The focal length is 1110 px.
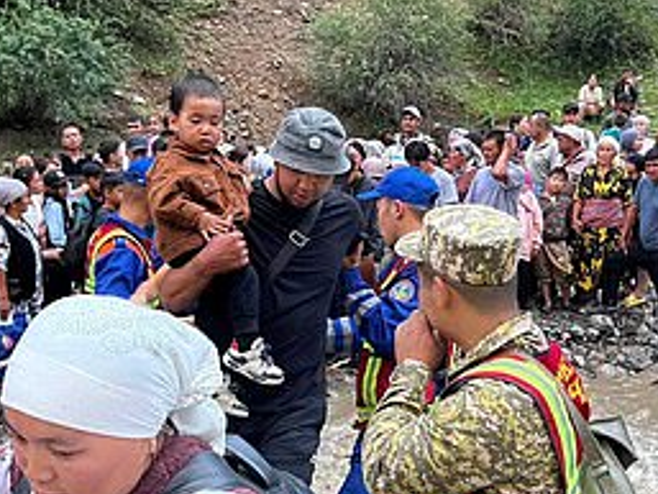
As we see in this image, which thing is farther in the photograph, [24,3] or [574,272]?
[24,3]

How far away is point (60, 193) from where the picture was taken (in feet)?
31.8

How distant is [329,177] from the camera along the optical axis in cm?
406

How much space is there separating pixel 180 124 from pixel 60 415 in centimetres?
297

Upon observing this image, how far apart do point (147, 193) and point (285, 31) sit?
17.8m

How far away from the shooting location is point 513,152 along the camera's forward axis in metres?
11.3

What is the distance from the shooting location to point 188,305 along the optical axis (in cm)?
409

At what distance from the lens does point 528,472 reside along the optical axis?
7.93ft

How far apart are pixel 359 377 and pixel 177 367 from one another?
8.24ft

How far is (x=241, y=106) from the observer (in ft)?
63.7

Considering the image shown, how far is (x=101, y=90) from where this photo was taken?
1700 cm

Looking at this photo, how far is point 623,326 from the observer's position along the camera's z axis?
34.0 ft

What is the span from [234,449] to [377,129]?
17.7 m

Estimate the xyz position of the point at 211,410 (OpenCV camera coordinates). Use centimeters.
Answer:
(-20, 27, 184)

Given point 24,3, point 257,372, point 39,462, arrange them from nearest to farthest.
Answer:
point 39,462, point 257,372, point 24,3

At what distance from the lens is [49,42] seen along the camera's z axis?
16138 millimetres

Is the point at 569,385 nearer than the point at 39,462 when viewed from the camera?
No

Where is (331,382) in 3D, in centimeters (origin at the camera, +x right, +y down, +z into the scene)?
(2, 114, 928)

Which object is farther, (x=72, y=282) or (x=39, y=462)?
(x=72, y=282)

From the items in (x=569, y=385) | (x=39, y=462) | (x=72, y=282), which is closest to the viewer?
(x=39, y=462)

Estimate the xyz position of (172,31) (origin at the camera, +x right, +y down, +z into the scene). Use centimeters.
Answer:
(-280, -385, 2006)

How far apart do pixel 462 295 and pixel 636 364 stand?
7.38 m

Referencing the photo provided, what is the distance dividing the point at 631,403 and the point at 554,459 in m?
6.59
